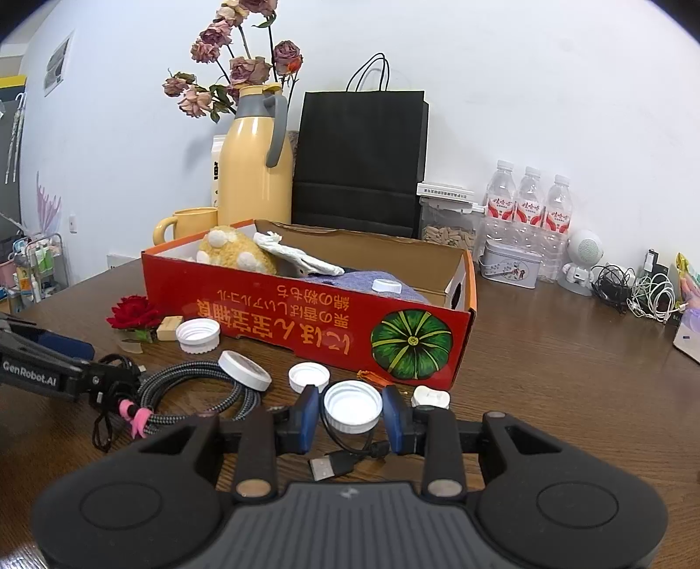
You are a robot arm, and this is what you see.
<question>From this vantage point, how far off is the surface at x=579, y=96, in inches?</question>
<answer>Approximately 17.5 in.</answer>
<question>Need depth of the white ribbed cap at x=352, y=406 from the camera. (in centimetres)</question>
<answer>Depth: 13.4 cm.</answer>
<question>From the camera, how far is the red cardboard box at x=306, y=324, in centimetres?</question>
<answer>About 25.4 cm from the camera.</answer>
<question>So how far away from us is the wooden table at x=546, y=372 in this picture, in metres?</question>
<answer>That's 0.278 m.</answer>
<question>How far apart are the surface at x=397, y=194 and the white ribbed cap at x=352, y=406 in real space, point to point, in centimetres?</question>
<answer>~51.0 cm</answer>
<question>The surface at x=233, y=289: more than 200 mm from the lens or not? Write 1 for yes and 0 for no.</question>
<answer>1</answer>
